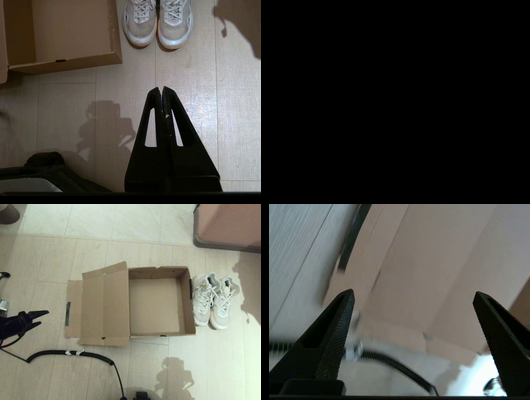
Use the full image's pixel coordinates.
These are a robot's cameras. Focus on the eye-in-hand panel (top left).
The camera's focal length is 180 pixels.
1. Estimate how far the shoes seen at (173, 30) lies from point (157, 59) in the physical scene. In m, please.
0.108 metres
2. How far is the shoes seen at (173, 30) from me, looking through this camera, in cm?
53.5 centimetres
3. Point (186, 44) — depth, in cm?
58.3 centimetres
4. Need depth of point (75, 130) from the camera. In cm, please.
62.4 centimetres
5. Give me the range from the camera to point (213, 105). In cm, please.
56.4 centimetres
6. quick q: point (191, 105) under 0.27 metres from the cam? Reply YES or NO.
NO
